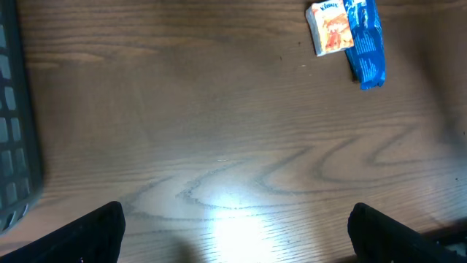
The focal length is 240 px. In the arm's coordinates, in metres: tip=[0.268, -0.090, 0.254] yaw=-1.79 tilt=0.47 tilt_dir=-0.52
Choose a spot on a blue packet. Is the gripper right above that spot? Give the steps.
Blue packet: pixel (365, 55)
Going straight down, the gripper lands at: (207, 152)
Gap right in the image ≈ 0.233 m
Gap up in the image ≈ 0.148 m
Image right, in the arm's axes = (cos(yaw), sin(yaw)) = (cos(-1.79), sin(-1.79)) = (-0.217, -0.976)
Image up, in the arm's axes = (-sin(yaw), cos(yaw)) = (0.976, -0.217)
Move = gap right × image right + gap up × image up = 0.233 × (-0.217, -0.976) + 0.148 × (0.976, -0.217) = (0.094, -0.260) m
New position = tip + move = (0.268, -0.090) + (0.094, -0.260) = (0.362, -0.350) m
Length of the move = √(0.094² + (-0.260)²) = 0.276 m
Lined up (within 0.02 m)? 0.276 ≥ 0.02, so no
